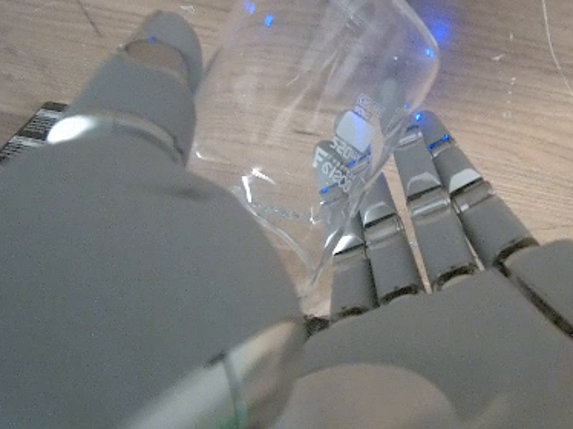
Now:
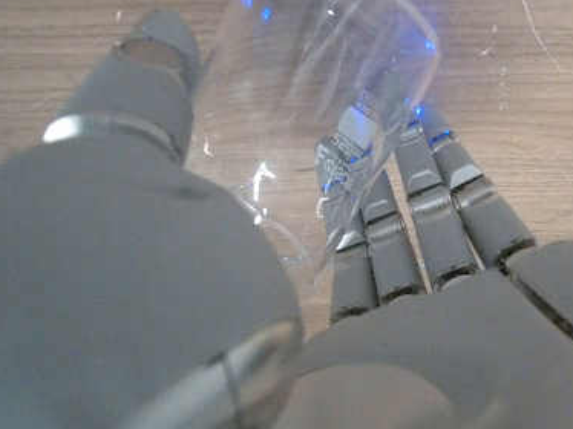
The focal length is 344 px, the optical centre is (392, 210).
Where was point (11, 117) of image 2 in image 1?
[9, 16]
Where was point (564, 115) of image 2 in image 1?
[566, 136]
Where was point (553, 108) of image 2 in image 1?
[557, 126]
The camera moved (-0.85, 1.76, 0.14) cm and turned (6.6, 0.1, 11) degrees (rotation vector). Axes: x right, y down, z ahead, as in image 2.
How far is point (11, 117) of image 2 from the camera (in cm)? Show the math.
In image 1: (9, 16)
Lens distortion: small, but non-square pixels can throw off triangulation
Depth: about 23.2 cm
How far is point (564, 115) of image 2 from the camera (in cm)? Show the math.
In image 1: (566, 136)
Lens distortion: small, but non-square pixels can throw off triangulation
Depth: about 21.6 cm
